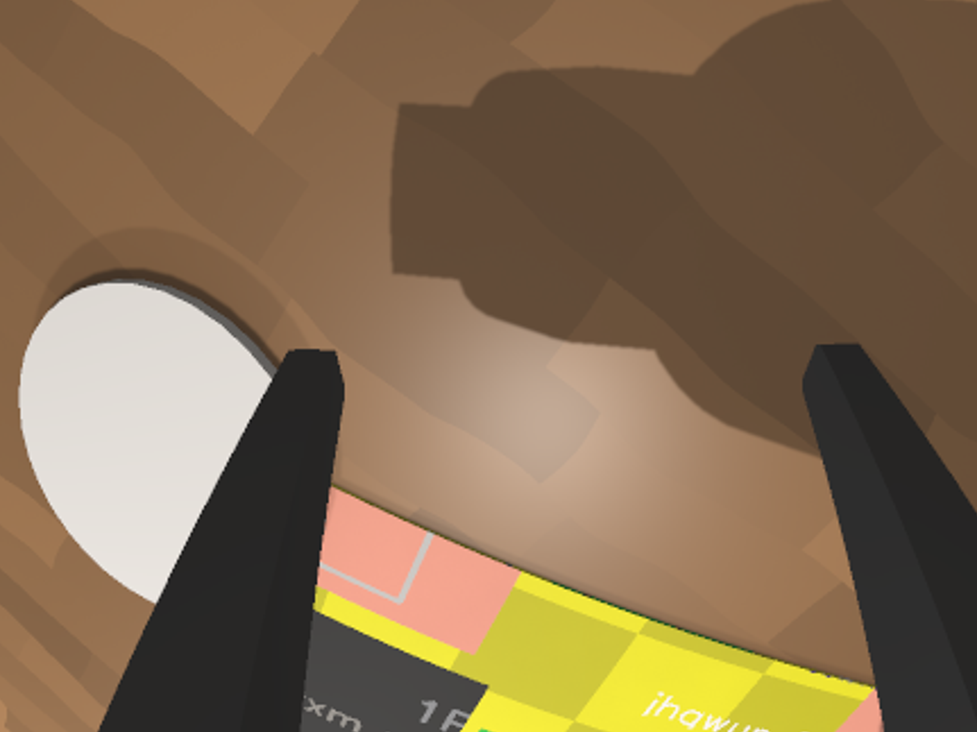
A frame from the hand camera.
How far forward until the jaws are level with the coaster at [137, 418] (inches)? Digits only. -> 1.1
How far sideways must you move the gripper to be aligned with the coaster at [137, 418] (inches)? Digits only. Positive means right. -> -4.1
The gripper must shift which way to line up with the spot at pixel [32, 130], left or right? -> left
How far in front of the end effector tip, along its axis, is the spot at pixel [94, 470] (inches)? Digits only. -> 0.9
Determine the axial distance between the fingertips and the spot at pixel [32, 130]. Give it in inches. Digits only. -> 2.8
